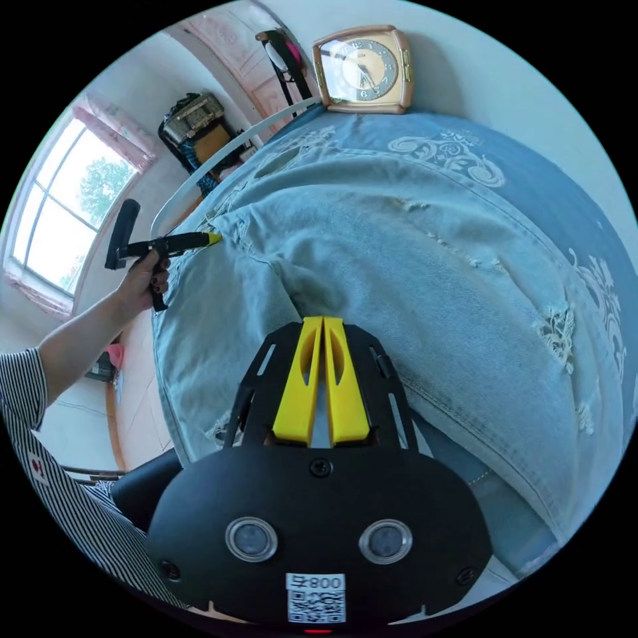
Q: So how far away from us is the point at 199,310 in this picture? No need to be exact.
A: 25 cm
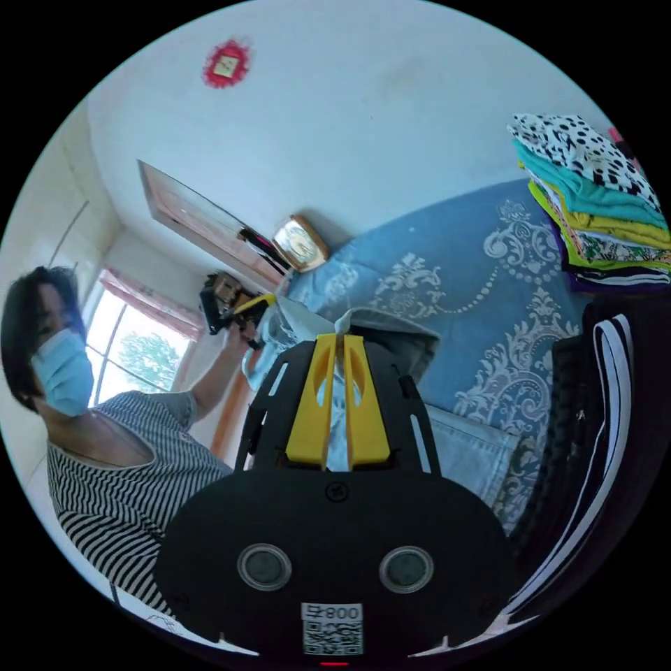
Q: So how far away from us is the point at 240,270 in this picture? No need to be exact.
A: 199 cm
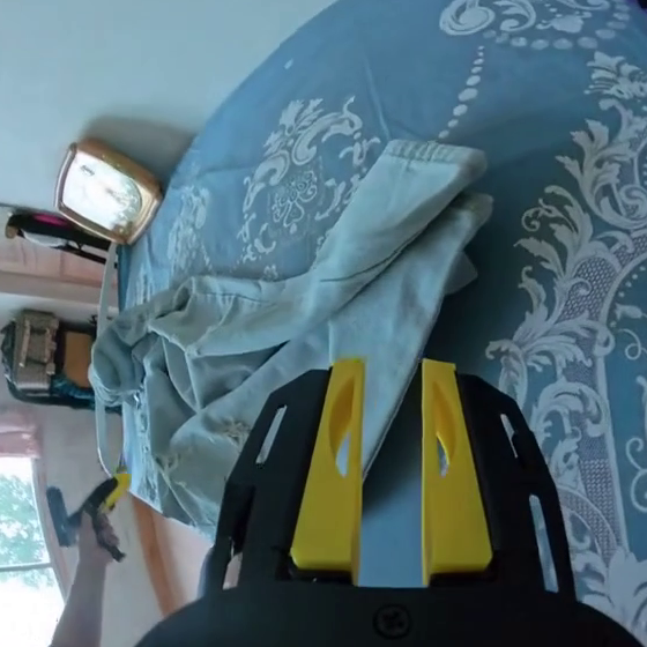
Q: So how far away from us is the point at 299,143 in this picture? No need to be exact.
A: 42 cm
